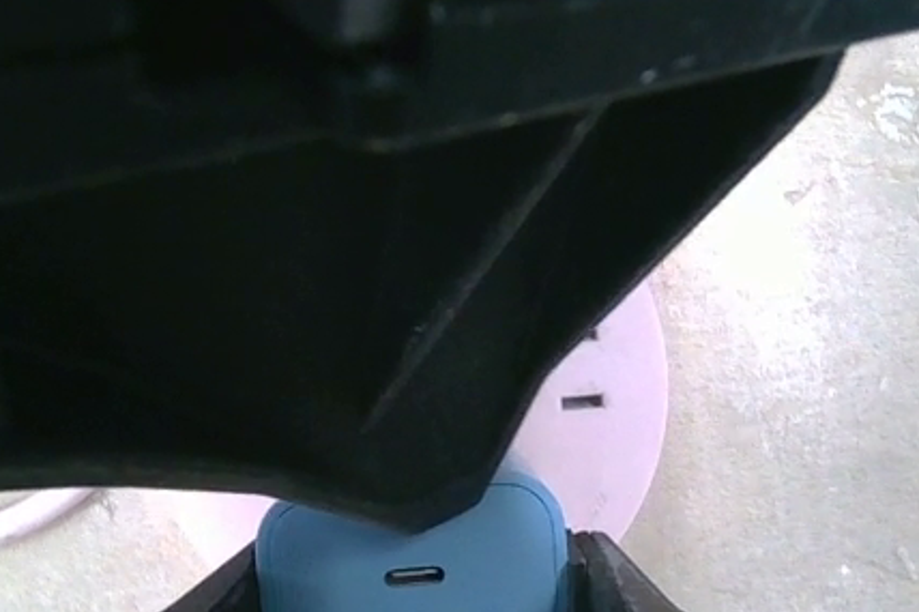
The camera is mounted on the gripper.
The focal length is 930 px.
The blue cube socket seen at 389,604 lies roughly 1.0 inches from the fingertips.
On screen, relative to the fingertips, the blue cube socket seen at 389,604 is lower.
